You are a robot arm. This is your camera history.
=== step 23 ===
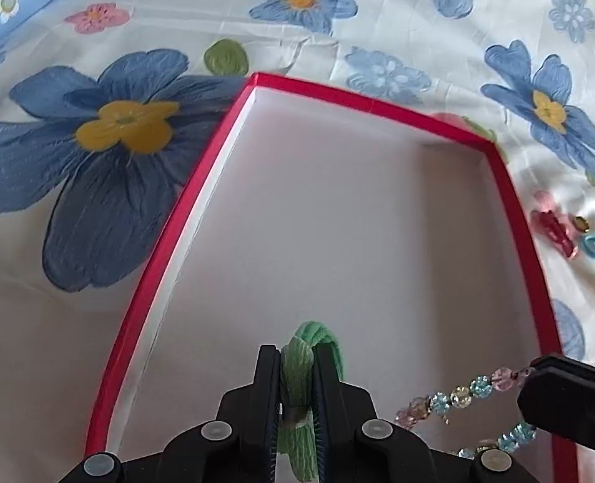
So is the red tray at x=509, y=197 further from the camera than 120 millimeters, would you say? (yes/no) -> Yes
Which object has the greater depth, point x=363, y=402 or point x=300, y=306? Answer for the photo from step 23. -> point x=300, y=306
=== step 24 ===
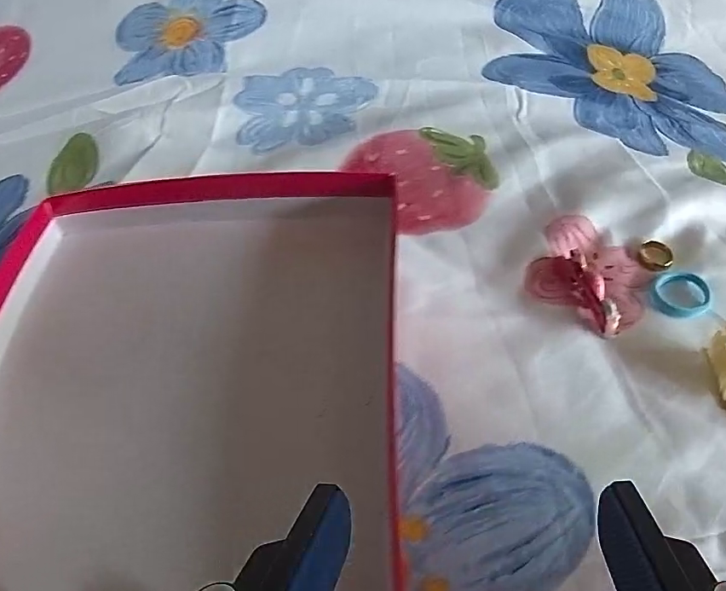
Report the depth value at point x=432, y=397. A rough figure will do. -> The depth is 212 millimeters.
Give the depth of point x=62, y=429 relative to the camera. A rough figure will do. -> Somewhere near 203 millimeters.
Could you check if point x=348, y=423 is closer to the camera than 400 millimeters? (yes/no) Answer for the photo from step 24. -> Yes
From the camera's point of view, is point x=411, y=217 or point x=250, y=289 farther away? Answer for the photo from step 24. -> My answer is point x=411, y=217.
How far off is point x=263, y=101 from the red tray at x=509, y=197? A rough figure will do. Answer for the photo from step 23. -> Somewhere around 207 millimeters.
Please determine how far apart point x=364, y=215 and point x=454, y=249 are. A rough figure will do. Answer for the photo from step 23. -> Roughly 65 millimeters.
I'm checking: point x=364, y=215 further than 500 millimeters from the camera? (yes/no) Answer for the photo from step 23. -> No
